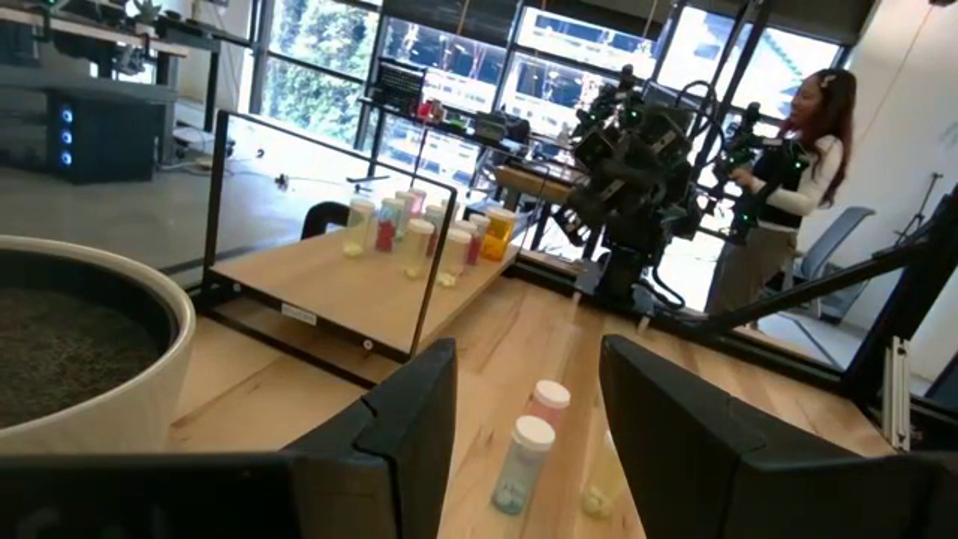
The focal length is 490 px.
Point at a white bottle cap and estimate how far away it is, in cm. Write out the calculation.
Position in the image: (533, 433)
Opposite edges: (515, 423), (552, 442)
Size in pixels = √((552 - 515)² + (442 - 423)²) = 42 px
Real size ≈ 2.6 cm
Distance from the camera = focal length × real size / size in pixels = 490 × 2.6 / 42 = 30.3 cm
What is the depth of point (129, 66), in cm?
285.9
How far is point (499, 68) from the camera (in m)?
3.618
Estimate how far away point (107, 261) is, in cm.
20.5
